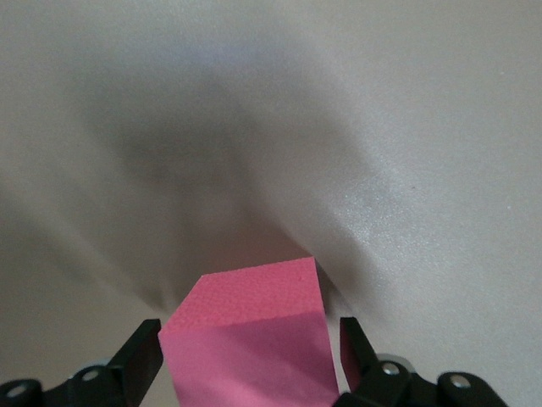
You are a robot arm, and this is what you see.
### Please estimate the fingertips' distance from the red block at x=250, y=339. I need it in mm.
approximately 56 millimetres

